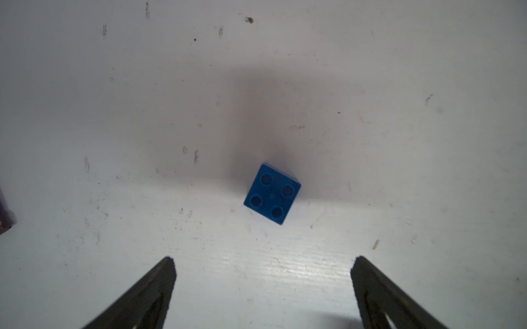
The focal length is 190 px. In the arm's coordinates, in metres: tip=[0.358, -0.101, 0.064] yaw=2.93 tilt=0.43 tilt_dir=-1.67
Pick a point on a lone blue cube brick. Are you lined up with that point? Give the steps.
Lone blue cube brick: pixel (272, 193)
Spot straight below the gripper: (265, 223)
Error right in the picture ≈ 0.006 m
Error up in the picture ≈ 0.027 m
Picture right, in the arm's axes = (cos(yaw), sin(yaw)) = (cos(2.93), sin(2.93)) = (-0.978, 0.210)
Picture up, in the arm's axes = (-sin(yaw), cos(yaw)) = (-0.210, -0.978)
Move = error right × picture right + error up × picture up = 0.006 × (-0.978, 0.210) + 0.027 × (-0.210, -0.978) = (-0.012, -0.025) m
Target = tip + move = (0.358, -0.101) + (-0.012, -0.025) = (0.346, -0.126) m
Distance to move = √((-0.012)² + (-0.025)²) = 0.028 m
Lined up (within 0.02 m)? 0.028 ≥ 0.02, so no
